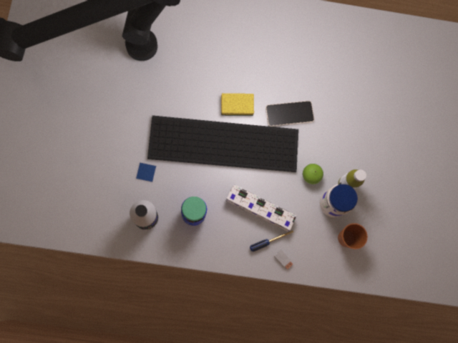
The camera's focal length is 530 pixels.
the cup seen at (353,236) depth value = 1.52m
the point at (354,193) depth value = 1.43m
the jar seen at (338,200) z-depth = 1.43m
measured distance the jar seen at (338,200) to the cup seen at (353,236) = 0.16m
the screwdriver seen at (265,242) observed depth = 1.48m
